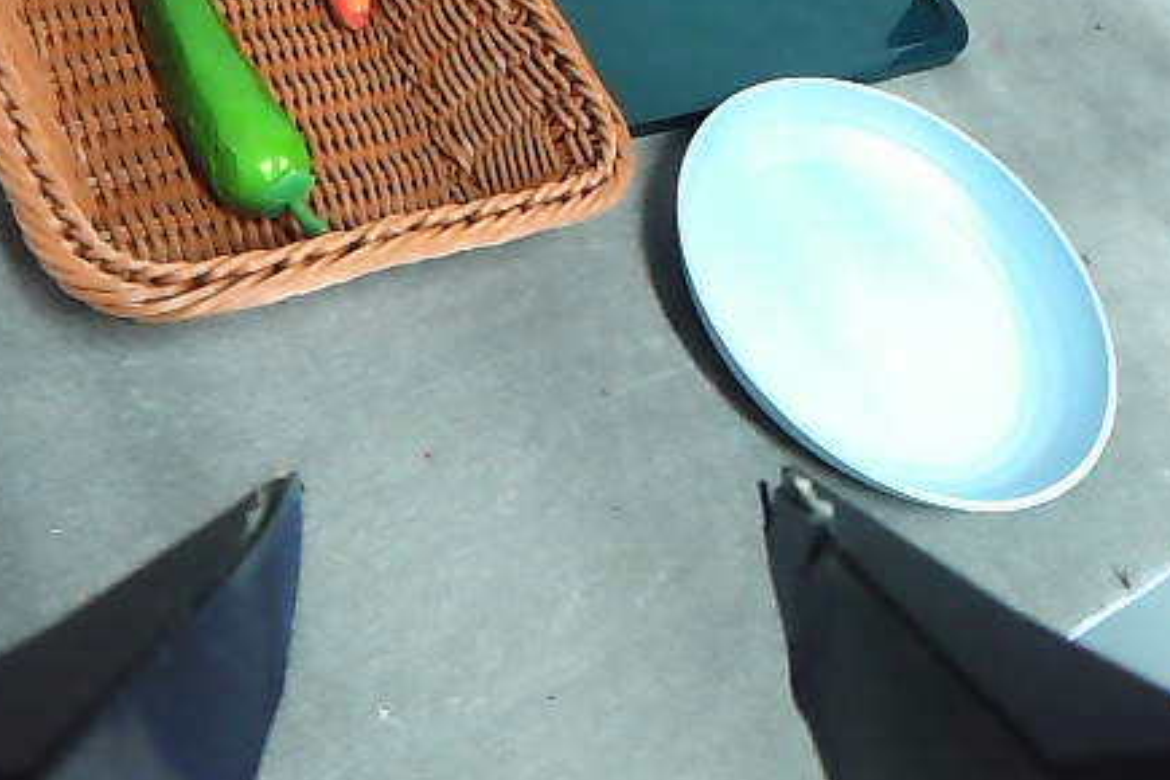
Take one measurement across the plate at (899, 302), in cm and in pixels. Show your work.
Actual size ≈ 19.8 cm
Edge pixels: (712, 113), (1077, 478)
Size in pixels = √((1077 - 712)² + (478 - 113)²) = 516 px
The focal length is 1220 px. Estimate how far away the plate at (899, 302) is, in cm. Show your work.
Depth = focal length · actual size / size in pixels = 1220 · 19.8 / 516 = 46.8 cm
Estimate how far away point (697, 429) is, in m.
0.437
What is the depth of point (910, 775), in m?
0.096
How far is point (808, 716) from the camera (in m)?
0.118
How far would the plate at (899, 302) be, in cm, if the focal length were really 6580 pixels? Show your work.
Depth = focal length · actual size / size in pixels = 6580 · 19.8 / 516 = 252.5 cm
